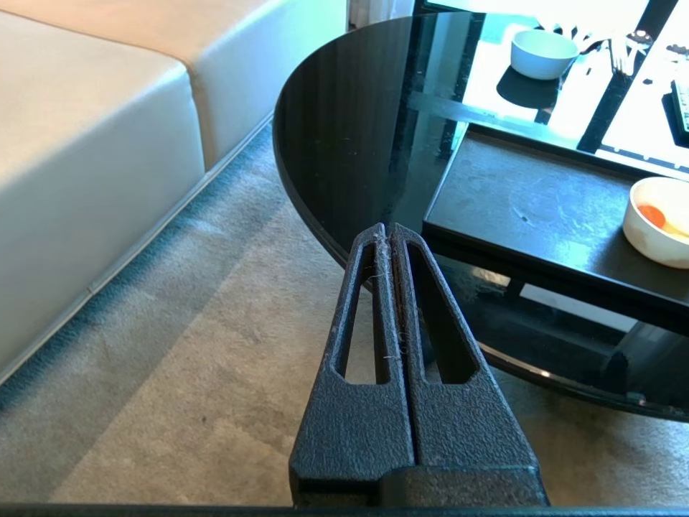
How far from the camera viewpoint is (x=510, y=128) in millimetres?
732

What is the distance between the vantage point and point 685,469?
31.85 inches

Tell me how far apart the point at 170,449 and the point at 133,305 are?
1.125 feet

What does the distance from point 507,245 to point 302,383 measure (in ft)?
1.690

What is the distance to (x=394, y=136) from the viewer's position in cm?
69.4

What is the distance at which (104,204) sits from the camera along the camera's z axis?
0.795m

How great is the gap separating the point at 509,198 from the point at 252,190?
2.699 ft

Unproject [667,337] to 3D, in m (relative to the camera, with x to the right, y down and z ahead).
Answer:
(0.323, 0.079, 0.465)

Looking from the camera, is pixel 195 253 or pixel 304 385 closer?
pixel 304 385

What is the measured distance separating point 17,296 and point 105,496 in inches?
13.42

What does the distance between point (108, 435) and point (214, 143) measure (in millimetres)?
646

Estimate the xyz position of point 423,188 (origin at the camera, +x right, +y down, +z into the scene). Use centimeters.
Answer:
(10.2, -9.0, 61.5)

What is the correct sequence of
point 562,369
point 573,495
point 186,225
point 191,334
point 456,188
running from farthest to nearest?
point 186,225
point 191,334
point 573,495
point 456,188
point 562,369

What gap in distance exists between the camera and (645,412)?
0.414 m

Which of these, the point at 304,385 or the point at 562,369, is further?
the point at 304,385

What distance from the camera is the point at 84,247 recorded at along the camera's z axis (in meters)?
0.781

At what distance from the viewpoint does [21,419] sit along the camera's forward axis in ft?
2.678

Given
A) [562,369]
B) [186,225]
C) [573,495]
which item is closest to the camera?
[562,369]

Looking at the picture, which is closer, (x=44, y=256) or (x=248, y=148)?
(x=44, y=256)

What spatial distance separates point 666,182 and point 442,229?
0.293 metres

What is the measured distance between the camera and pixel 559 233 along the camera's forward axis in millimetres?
559

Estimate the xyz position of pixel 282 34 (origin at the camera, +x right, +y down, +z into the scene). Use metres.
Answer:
(-0.161, -0.573, 1.218)

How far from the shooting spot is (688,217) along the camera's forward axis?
0.564 metres
